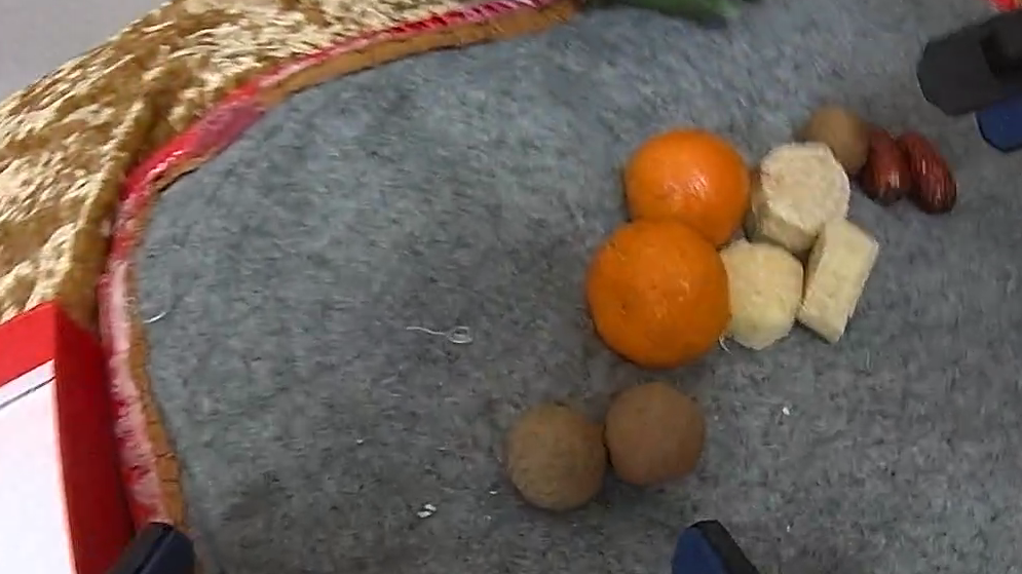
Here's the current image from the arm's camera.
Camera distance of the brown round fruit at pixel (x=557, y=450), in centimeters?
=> 13.2
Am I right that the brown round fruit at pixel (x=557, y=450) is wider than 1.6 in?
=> no
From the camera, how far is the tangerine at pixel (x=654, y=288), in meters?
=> 0.136
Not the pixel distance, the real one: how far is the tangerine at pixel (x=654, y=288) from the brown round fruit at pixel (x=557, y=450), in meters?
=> 0.043
